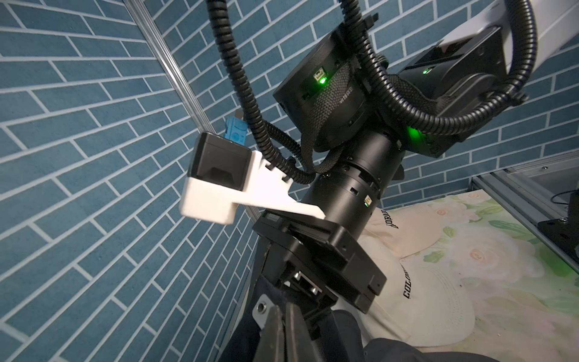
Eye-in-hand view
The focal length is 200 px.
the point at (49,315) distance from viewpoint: 29.9 cm
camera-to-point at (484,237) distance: 46.5 cm
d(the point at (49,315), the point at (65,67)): 41.6 cm
